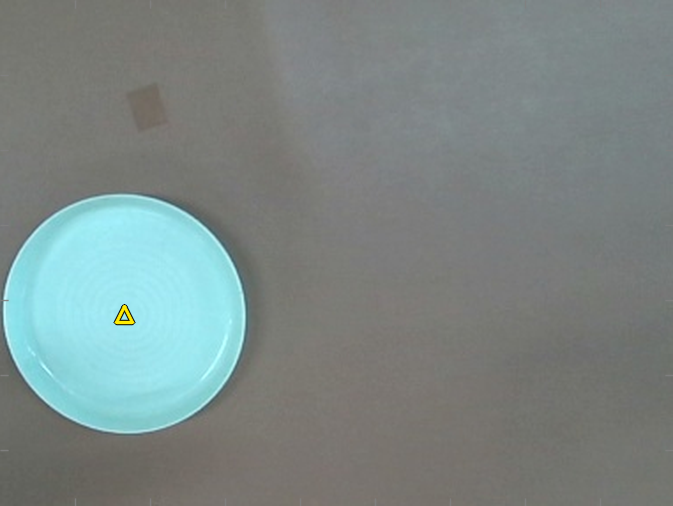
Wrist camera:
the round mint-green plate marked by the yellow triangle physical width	0.189 m.
